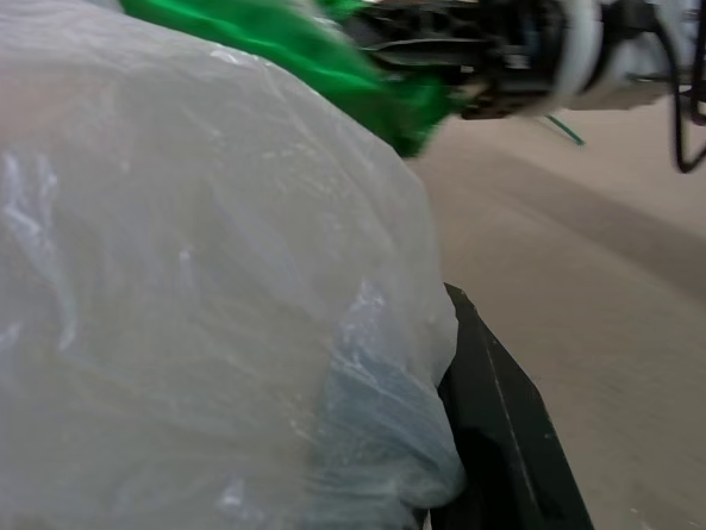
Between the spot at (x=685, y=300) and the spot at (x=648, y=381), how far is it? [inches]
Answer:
2.6
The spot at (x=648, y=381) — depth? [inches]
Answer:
6.8
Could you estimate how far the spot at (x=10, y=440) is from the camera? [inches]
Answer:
2.2
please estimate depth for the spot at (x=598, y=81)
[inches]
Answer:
8.4
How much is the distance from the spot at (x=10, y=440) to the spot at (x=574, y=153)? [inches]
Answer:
14.3
